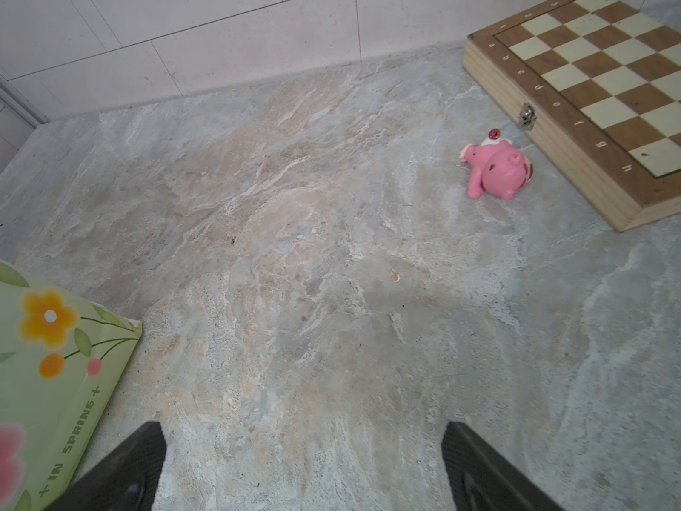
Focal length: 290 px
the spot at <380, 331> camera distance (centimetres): 23.8
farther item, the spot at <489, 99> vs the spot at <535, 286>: spot at <489, 99>
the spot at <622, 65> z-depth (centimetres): 28.9
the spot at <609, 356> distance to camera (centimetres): 20.9
